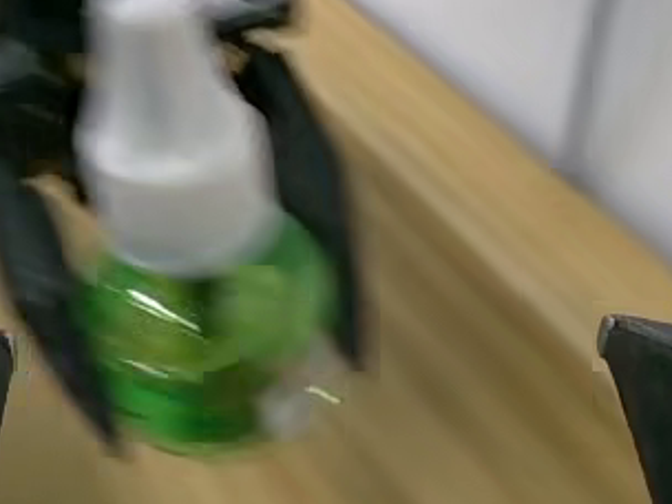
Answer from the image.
<question>So which is further, the spot at (575, 244) or the bottle @ (197, 315)? Return JSON.</question>
<answer>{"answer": "spot at (575, 244)"}</answer>
<question>Determine whether the spot at (208, 164) is positioned farther from the camera than the spot at (120, 370). Return JSON.</question>
<answer>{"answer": false}</answer>
<question>Need depth of the spot at (387, 467) from the camera. [mm] Return JSON.</question>
<answer>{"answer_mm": 290}</answer>
<question>How far away from the viewer does the spot at (392, 12) sit? [mm] Return JSON.</question>
<answer>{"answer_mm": 473}</answer>
<question>Check whether the distance from the camera to the spot at (231, 436) exceeds 100 millimetres. Return JSON.</question>
<answer>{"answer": true}</answer>
<question>Checking: how far is the spot at (246, 334) from my camera right now? [mm] Return JSON.</question>
<answer>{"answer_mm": 146}</answer>
<question>Can you estimate how far the spot at (246, 334) is from the bottle @ (197, 315)? [mm] Return JSON.</question>
<answer>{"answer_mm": 9}</answer>
